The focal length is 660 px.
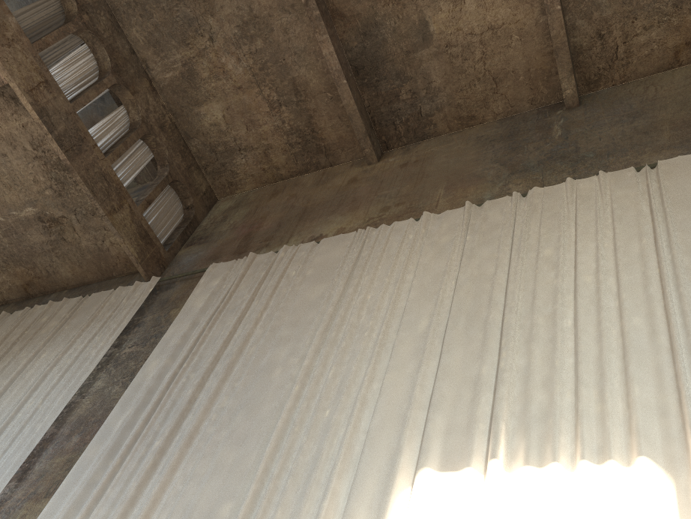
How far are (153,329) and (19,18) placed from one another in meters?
4.84

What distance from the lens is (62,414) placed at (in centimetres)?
843

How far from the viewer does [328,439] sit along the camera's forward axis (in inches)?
226

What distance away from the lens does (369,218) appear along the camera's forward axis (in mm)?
9657

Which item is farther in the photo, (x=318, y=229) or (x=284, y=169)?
(x=284, y=169)

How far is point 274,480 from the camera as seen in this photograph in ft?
18.3

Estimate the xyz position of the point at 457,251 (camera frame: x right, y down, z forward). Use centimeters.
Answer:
(129, -8, 766)

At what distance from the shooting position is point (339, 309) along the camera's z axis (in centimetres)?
766

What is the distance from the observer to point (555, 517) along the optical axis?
167 inches

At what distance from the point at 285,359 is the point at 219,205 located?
243 inches

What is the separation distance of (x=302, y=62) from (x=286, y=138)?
1.35m

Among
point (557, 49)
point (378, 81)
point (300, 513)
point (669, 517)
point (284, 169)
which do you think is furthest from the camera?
point (284, 169)

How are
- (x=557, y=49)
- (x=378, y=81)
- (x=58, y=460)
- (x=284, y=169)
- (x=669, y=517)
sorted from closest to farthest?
(x=669, y=517), (x=58, y=460), (x=557, y=49), (x=378, y=81), (x=284, y=169)

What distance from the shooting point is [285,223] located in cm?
1074

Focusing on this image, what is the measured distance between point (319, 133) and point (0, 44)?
15.9 feet

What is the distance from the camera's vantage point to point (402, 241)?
830 centimetres

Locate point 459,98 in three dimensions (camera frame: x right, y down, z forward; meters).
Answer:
(1.77, -2.47, 10.74)

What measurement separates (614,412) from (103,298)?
8.43 metres

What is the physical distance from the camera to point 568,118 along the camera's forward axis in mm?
9789

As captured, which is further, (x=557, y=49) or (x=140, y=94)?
(x=140, y=94)

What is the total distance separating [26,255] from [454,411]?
30.8 feet

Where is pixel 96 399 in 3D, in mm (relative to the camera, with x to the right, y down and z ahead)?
(-3245, 1809, 8411)

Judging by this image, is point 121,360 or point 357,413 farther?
point 121,360
